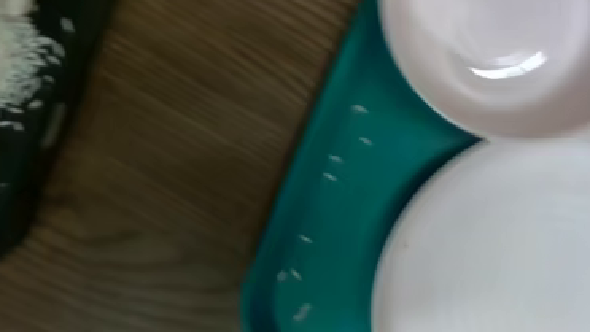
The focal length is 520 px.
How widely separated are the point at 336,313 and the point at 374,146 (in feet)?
0.296

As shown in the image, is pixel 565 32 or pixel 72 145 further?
pixel 72 145

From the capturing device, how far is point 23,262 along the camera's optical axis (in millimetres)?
283

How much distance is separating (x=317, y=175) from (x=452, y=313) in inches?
4.01

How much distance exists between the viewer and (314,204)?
0.263 m

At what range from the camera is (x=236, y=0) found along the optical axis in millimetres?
259

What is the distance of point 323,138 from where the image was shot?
0.253 meters

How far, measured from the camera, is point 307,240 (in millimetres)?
265

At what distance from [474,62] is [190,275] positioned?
0.180 meters

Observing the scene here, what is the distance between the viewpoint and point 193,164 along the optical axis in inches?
10.60

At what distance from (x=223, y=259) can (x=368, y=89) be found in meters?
0.115

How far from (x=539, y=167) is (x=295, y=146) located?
0.121m

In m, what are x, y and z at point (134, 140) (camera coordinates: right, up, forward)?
(-0.081, 0.012, 0.270)

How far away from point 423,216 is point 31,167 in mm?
198

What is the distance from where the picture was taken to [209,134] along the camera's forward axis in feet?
0.876

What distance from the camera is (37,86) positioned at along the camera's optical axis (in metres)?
0.268

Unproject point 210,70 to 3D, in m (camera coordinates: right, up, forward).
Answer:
(-0.041, 0.046, 0.263)

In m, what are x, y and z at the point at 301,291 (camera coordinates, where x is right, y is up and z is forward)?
(0.004, -0.066, 0.269)

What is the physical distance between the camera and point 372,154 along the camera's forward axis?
258 mm

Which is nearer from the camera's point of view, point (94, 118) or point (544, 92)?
point (544, 92)

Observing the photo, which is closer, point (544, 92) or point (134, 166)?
point (544, 92)
